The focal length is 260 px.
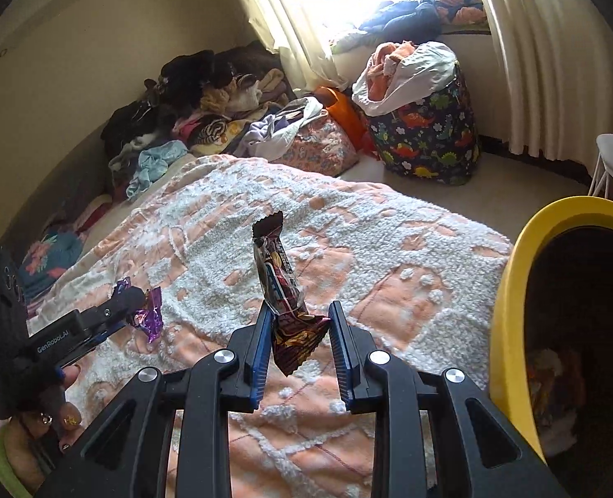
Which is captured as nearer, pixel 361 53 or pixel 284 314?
pixel 284 314

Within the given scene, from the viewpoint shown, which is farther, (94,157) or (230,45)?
(230,45)

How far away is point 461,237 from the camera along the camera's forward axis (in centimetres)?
19.4

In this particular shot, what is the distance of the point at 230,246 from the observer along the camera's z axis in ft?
0.960

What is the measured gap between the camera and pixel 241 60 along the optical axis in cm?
134.0

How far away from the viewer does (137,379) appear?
0.060m

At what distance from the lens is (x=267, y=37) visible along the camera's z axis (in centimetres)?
135.4

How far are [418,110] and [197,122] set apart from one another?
4.306 ft

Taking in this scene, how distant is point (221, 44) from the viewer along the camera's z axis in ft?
5.830

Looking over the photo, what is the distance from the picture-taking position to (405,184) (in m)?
1.098

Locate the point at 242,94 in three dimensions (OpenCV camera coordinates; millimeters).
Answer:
(-408, -996, 1374)

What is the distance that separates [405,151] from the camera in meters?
0.977

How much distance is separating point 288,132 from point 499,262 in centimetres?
118.7

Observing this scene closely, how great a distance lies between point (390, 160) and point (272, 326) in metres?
1.171

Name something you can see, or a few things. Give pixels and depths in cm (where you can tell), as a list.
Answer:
- purple wrapper (151, 317)
- curtains (551, 78)
- dinosaur-print laundry bag (427, 132): 82.7 cm
- yellow-rimmed bin (517, 289): 11.2 cm
- dark brown snack bar wrapper (280, 280): 11.5 cm

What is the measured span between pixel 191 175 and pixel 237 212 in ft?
1.250

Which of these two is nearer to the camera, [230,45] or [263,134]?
[263,134]

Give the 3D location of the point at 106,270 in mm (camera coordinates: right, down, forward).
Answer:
(-462, 52, 452)
